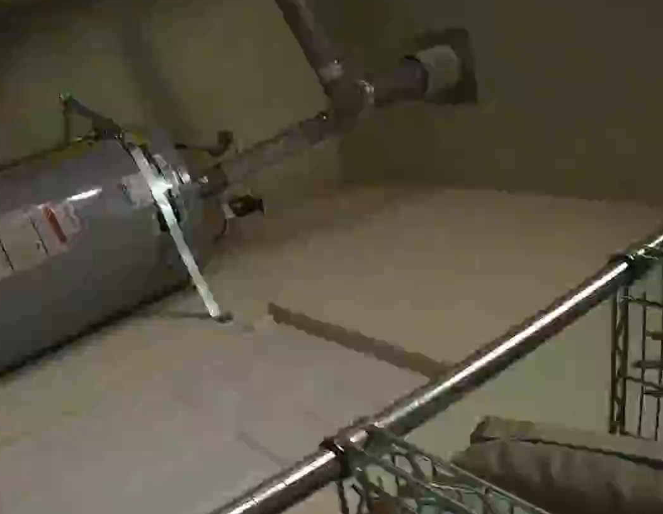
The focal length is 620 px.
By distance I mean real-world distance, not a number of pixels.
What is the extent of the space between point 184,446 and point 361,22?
2.12 m

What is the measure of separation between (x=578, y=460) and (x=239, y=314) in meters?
1.63

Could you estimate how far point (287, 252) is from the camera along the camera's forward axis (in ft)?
8.16

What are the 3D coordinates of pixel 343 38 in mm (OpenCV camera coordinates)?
(65, -985, 2978)

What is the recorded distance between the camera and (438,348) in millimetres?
1576

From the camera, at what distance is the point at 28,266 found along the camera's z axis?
1785mm

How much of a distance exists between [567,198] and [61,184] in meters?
1.76

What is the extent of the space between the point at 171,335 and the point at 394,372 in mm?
800

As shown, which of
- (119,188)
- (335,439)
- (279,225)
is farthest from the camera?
(279,225)

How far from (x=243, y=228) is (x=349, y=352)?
133.5 cm

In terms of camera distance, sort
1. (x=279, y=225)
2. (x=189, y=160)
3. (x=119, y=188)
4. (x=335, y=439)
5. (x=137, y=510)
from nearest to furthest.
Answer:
(x=335, y=439), (x=137, y=510), (x=119, y=188), (x=189, y=160), (x=279, y=225)

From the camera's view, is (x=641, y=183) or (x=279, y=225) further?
(x=279, y=225)

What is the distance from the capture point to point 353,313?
73.24 inches

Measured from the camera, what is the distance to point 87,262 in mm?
1922

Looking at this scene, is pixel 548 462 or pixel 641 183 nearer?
pixel 548 462

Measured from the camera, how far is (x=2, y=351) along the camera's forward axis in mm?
1790

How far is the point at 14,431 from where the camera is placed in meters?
1.56

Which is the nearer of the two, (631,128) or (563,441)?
(563,441)

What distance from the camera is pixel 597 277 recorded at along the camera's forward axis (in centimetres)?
63.3

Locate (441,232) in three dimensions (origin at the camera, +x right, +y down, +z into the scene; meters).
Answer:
(0.392, -0.093, 2.368)

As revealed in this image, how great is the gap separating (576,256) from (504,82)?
81.7 cm

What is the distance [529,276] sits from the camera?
188.4 cm

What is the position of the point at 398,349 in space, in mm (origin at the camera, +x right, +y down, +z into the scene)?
(177, 225, 1617)
